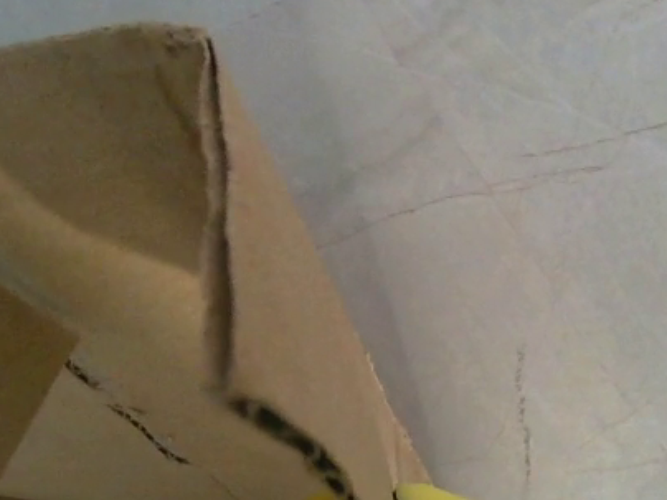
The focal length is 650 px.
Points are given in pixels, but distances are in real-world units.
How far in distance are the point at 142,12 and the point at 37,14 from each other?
0.05 meters

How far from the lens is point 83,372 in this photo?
190 millimetres

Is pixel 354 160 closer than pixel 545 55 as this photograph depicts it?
No

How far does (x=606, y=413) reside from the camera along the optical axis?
16.1 centimetres

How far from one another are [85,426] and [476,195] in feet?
0.44

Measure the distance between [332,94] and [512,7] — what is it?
0.06 metres

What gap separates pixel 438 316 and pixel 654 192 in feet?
0.21

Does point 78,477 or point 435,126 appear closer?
point 435,126

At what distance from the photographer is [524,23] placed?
0.17 m

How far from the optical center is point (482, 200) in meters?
0.17

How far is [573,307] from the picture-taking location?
165 millimetres

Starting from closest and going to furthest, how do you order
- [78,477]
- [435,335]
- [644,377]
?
[644,377], [435,335], [78,477]

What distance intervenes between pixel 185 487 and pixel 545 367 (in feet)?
0.38

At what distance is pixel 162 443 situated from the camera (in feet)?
0.65

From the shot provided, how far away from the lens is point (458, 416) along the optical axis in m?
0.18

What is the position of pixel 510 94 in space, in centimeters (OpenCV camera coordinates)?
(4.8, -4.2, 17.2)

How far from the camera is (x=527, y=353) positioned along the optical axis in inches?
6.69

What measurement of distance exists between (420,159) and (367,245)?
1.14 inches

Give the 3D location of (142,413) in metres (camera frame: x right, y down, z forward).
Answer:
(-0.057, 0.049, 0.196)

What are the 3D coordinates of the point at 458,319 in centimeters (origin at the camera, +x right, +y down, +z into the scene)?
(3.5, 1.9, 17.8)

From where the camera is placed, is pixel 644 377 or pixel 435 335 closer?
pixel 644 377

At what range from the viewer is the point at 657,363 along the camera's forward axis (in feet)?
0.51

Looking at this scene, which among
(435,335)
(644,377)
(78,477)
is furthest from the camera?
(78,477)
